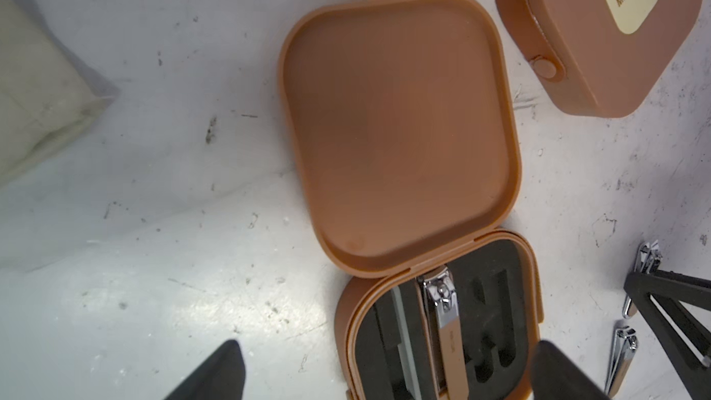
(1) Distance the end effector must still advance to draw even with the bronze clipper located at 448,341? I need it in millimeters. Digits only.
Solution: 54
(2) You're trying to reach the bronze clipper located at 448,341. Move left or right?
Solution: right
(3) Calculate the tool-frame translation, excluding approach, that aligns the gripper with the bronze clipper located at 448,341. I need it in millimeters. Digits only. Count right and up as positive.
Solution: [28, -63]
